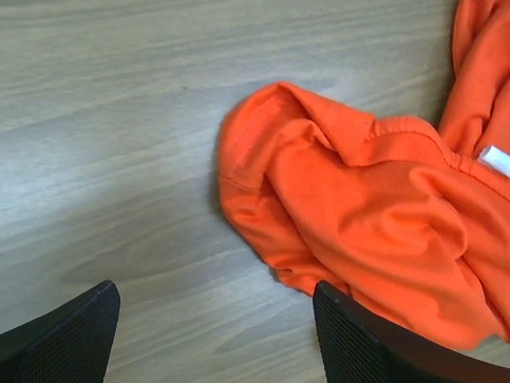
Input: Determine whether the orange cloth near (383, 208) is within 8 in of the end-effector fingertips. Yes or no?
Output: Yes
